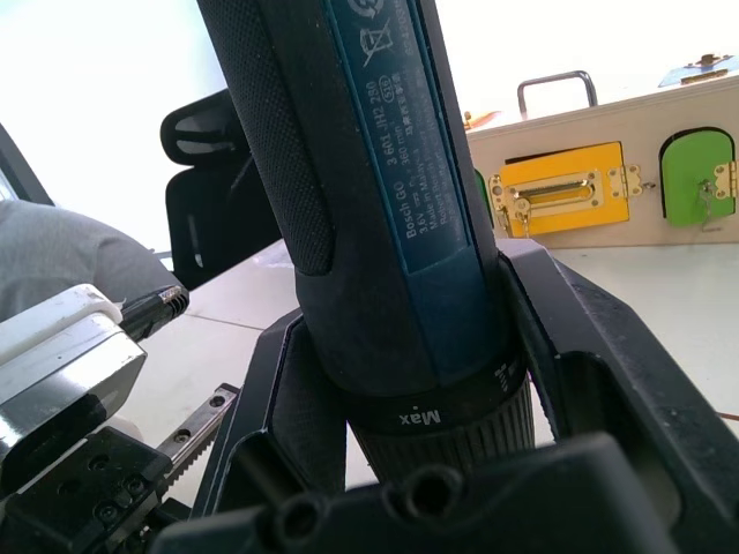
Is the spot at [422, 397] nearer the camera than the spot at [570, 242] is? yes
Is the spot at [659, 177] nearer the camera than the spot at [368, 176] is? no
Give me the depth of the spot at [478, 416]. 7.4 centimeters
i need the depth for the screwdriver at [381, 196] 6.1 centimeters
Guess how far the spot at [396, 329] is from the lens. 6.8 centimeters
what depth is the spot at [389, 344] at 6.9 centimeters
For the log: distance between the screwdriver at [381, 196] and the spot at [570, 242]? 40.2 centimeters
